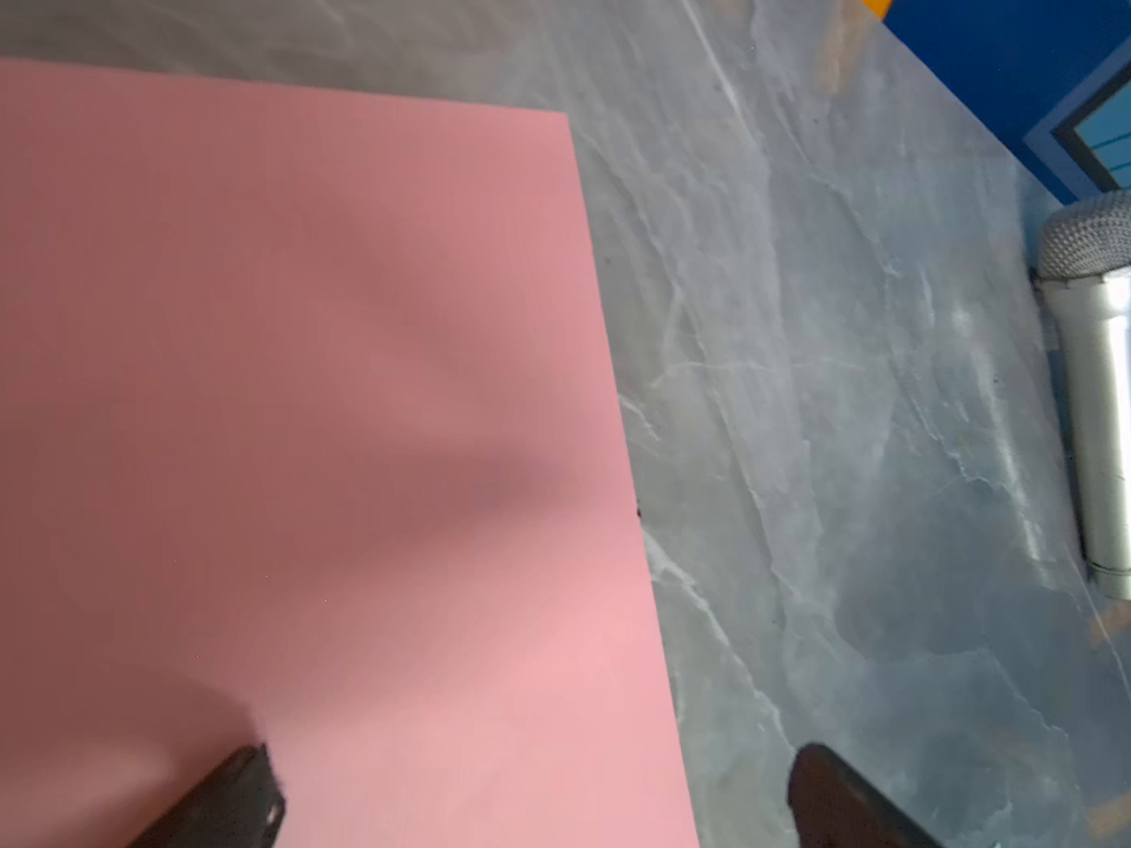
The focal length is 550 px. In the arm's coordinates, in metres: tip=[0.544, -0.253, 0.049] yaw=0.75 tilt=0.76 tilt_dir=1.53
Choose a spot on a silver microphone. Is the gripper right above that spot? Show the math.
Silver microphone: at (1109, 393)
Spot straight below the gripper: (461, 717)
Offset right in the picture ~ 0.386 m
Offset up in the picture ~ 0.095 m
Picture right, in the arm's axes = (cos(yaw), sin(yaw)) = (cos(0.75), sin(0.75)) = (0.732, 0.682)
Picture up, in the arm's axes = (-sin(yaw), cos(yaw)) = (-0.682, 0.732)
Move = offset right * picture right + offset up * picture up = 0.386 * (0.732, 0.682) + 0.095 * (-0.682, 0.732) = (0.218, 0.333) m
New position = tip + move = (0.544, -0.253) + (0.218, 0.333) = (0.762, 0.080) m
Distance to move = sqrt(0.218**2 + 0.333**2) = 0.398 m
Lined up (within 0.02 m)? 0.398 >= 0.02, so no
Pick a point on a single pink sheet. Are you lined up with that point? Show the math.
Single pink sheet: at (195, 410)
Spot straight below the gripper: (461, 717)
Offset right in the picture ~ -0.051 m
Offset up in the picture ~ 0.060 m
Picture right, in the arm's axes = (cos(yaw), sin(yaw)) = (cos(0.75), sin(0.75)) = (0.732, 0.682)
Picture up, in the arm's axes = (-sin(yaw), cos(yaw)) = (-0.682, 0.732)
Move = offset right * picture right + offset up * picture up = -0.051 * (0.732, 0.682) + 0.060 * (-0.682, 0.732) = (-0.078, 0.009) m
New position = tip + move = (0.544, -0.253) + (-0.078, 0.009) = (0.466, -0.244) m
Distance to move = sqrt((-0.078)**2 + 0.009**2) = 0.079 m
Lined up (within 0.02 m)? 0.079 >= 0.02, so no
